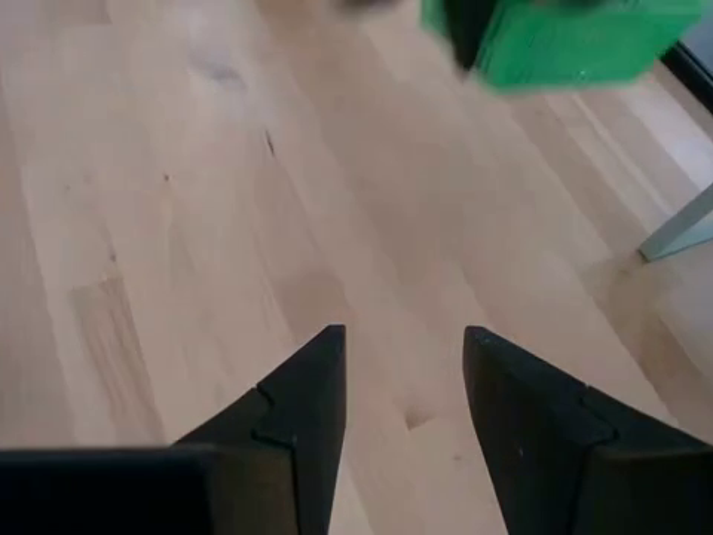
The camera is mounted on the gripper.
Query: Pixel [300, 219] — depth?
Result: Around 14.8 inches.
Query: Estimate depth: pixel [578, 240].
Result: Its depth is about 16.2 inches.
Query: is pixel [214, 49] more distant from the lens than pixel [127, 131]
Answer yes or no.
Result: Yes
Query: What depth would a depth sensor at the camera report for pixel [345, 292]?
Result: It's 13.9 inches away.
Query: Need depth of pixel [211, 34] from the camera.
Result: Close to 18.0 inches.
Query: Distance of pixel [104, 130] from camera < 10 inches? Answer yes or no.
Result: No
